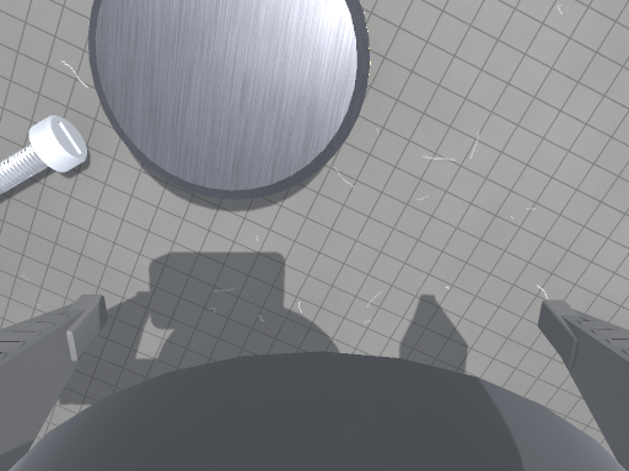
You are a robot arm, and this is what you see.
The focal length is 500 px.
### Along the viewing direction, how far away is the can at (231, 87)? No need to be exact.
148 mm

### Looking at this photo, what's the depth of the surface at (109, 242)? No need to be exact.
203 mm

### Give me the range from the camera to the surface at (152, 146). No need to be exact.
155 mm

### The surface at (548, 271) and the bolt at (44, 151): which is further from the camera?
the surface at (548, 271)

### Is the surface at (106, 85) nearer the camera than the surface at (9, 211), or is it the reverse?
the surface at (106, 85)

### is the camera less than 300 mm away from the surface at (484, 217)
yep

